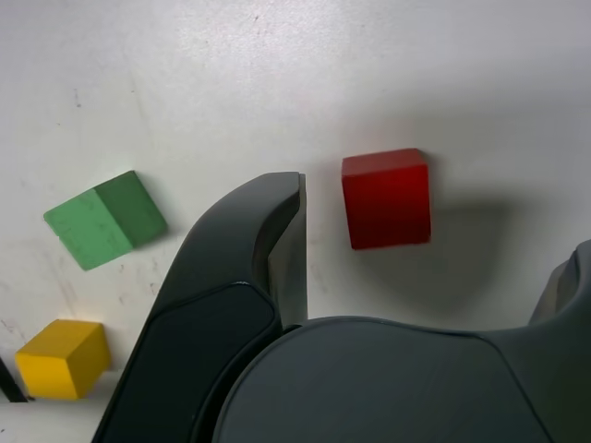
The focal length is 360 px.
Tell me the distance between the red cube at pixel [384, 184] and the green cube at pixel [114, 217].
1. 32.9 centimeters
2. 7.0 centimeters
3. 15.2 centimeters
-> 3
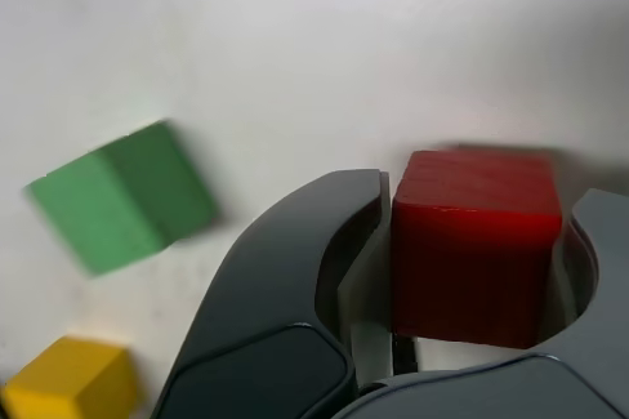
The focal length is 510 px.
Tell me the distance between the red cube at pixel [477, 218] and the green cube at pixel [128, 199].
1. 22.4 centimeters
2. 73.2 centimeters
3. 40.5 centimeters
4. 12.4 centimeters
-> 4
